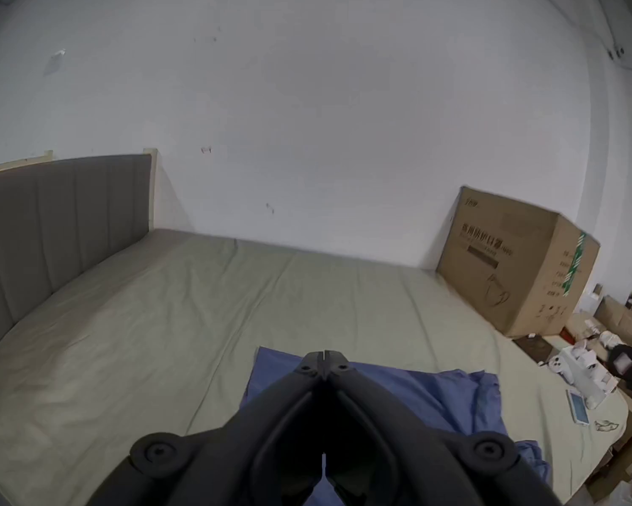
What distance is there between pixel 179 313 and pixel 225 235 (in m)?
0.63

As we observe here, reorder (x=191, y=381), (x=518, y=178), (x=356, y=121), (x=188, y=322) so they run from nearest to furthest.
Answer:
(x=191, y=381) → (x=188, y=322) → (x=356, y=121) → (x=518, y=178)

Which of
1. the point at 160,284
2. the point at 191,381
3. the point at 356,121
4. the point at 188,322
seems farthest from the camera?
the point at 356,121

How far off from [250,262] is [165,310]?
39.5 centimetres

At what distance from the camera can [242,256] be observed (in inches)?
35.56

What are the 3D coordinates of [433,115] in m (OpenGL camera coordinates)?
(0.560, 0.667, -0.948)

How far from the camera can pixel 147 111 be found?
82.8 cm

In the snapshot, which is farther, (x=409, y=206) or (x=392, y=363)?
(x=409, y=206)

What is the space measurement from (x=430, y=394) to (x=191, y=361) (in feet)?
1.62

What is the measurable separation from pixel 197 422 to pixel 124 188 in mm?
863

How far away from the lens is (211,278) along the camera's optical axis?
70.7cm

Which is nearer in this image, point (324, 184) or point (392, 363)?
point (392, 363)

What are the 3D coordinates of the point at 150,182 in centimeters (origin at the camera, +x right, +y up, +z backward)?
(-76.5, 32.8, -91.8)

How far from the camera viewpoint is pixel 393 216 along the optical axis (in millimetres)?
1121

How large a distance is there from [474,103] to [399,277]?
1.01 m

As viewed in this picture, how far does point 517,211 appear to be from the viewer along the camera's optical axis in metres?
0.72

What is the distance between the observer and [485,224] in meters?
0.90

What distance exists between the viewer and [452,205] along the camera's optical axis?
1122 mm

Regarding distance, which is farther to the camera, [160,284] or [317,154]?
[317,154]

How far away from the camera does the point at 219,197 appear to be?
1022 millimetres

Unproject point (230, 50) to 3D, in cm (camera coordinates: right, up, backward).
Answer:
(-38.5, 90.1, -77.9)

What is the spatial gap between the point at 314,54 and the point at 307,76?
0.11 metres

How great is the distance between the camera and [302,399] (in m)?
0.07
